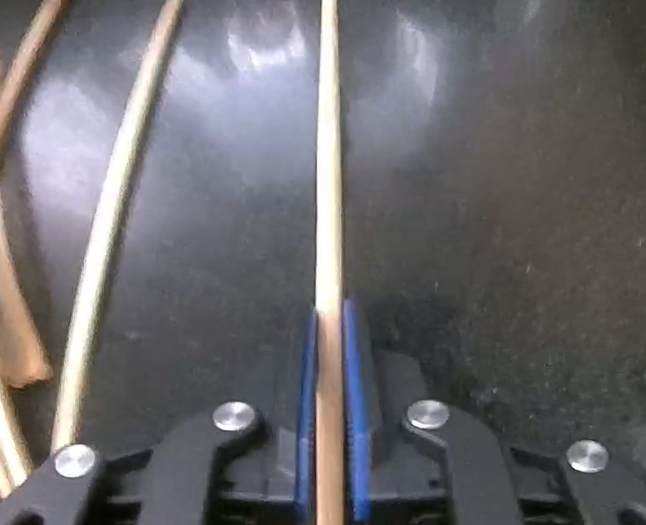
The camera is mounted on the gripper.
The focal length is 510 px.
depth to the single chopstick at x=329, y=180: 146 millimetres
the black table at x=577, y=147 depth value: 146 millimetres
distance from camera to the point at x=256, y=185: 157 millimetres
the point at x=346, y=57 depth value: 160 millimetres
